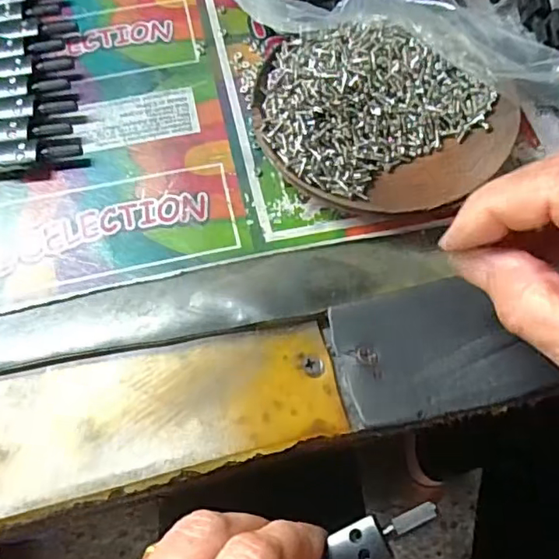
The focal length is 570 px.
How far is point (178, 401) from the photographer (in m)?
0.211

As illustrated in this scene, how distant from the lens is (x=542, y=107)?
273 mm

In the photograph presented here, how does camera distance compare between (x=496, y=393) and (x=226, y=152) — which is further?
(x=226, y=152)

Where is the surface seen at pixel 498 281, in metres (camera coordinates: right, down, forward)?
(0.067, 0.001, 0.173)

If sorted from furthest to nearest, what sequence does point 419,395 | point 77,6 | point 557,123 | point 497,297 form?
point 77,6, point 557,123, point 419,395, point 497,297

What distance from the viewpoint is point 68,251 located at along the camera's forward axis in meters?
0.241

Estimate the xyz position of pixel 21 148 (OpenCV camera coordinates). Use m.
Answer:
(-0.116, -0.059, 0.254)

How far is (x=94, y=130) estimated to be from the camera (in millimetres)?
268

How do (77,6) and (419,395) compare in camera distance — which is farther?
(77,6)

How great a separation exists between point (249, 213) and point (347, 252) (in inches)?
1.82

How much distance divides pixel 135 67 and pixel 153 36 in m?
0.022

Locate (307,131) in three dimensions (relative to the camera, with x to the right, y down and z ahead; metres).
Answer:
(0.012, -0.064, 0.243)

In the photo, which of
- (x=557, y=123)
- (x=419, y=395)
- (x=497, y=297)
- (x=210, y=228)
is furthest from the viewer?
(x=557, y=123)

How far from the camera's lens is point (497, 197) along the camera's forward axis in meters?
0.160

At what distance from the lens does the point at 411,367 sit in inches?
8.24

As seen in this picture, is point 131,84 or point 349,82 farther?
point 131,84

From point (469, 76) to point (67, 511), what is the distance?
0.805ft

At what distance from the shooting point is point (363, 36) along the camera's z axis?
257mm

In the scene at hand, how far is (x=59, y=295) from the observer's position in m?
0.229

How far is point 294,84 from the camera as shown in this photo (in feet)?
0.833

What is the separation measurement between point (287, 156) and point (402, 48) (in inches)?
2.94

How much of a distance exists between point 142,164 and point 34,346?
0.095 meters

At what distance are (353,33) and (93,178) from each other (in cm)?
13.6
